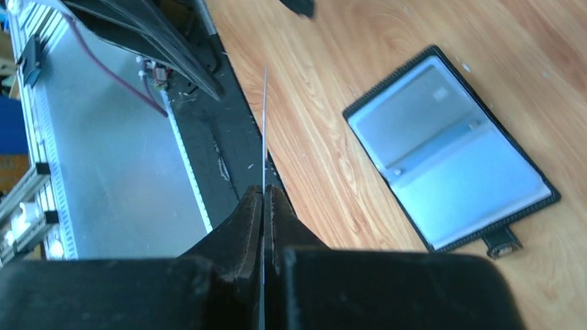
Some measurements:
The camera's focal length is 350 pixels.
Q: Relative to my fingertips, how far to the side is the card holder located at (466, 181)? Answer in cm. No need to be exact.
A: right 17
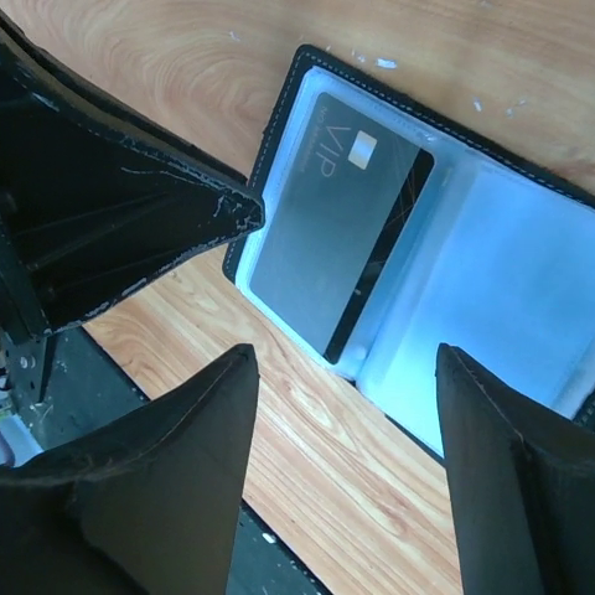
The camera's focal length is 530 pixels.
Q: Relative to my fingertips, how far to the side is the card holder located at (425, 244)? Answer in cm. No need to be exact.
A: right 3
